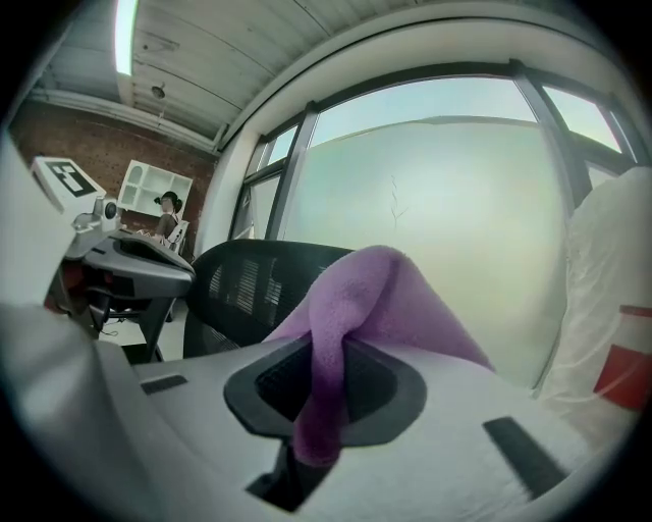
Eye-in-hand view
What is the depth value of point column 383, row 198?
0.712 meters
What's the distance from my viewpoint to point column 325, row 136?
1.063 meters
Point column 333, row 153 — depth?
0.947 meters
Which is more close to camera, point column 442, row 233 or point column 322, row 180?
Point column 442, row 233
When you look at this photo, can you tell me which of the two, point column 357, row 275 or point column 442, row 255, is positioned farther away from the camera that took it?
Point column 442, row 255
